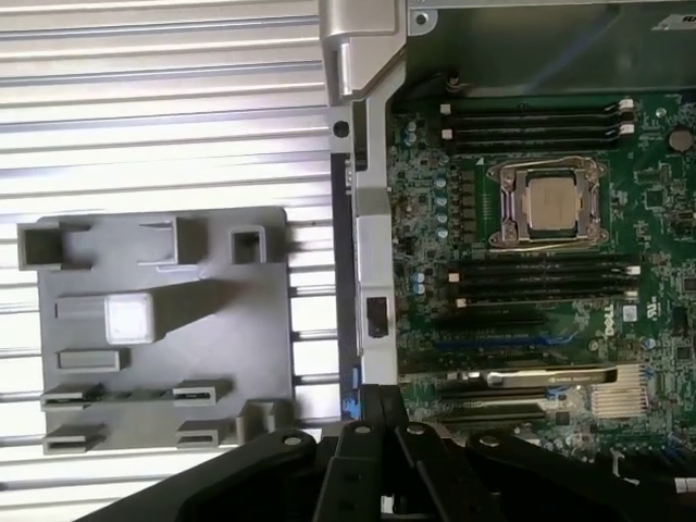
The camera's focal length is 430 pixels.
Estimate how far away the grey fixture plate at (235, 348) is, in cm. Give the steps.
True size ≈ 21.8 cm
Edges: (41, 335), (289, 322)
Size in pixels = √((289 − 41)² + (335 − 322)²) = 248 px
Distance from the camera = focal length × true size / size in pixels = 430 × 21.8 / 248 = 37.8 cm
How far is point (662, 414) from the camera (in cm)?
36.1
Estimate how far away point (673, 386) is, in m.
0.360
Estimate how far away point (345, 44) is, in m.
0.214
